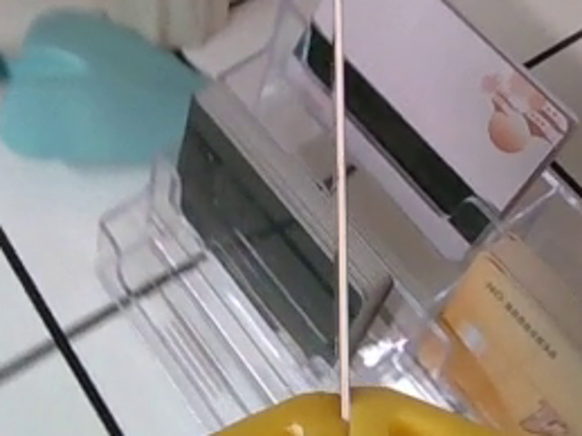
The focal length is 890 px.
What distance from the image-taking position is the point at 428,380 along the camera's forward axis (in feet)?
0.950

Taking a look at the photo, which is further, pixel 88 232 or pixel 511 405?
pixel 88 232

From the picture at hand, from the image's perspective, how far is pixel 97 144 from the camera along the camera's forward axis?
334 mm

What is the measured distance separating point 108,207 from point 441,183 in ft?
0.465

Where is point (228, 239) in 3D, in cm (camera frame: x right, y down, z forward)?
(-2.0, 0.6, 29.4)

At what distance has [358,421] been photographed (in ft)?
0.277

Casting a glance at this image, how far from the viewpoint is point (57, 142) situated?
331mm

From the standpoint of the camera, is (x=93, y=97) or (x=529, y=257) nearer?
(x=529, y=257)

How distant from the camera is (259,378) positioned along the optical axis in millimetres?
313

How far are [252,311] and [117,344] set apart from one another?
48 mm

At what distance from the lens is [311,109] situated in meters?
0.283

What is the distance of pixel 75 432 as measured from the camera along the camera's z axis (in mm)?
302

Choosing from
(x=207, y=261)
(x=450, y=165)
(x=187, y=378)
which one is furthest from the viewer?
(x=207, y=261)

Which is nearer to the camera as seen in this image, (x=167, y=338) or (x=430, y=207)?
(x=430, y=207)

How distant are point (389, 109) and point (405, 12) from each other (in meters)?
0.029

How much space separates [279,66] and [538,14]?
0.175 metres

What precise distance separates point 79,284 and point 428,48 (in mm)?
155

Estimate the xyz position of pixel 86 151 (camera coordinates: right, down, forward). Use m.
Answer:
(-0.076, -0.025, 0.333)

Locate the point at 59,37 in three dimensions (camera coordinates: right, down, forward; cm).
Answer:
(-9.1, -7.2, 34.8)

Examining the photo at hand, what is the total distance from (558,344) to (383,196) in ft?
0.244

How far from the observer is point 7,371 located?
1.018ft

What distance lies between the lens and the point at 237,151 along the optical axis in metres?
0.268

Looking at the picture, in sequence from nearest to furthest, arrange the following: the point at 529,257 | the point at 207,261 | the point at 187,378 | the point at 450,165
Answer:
the point at 529,257 → the point at 450,165 → the point at 187,378 → the point at 207,261
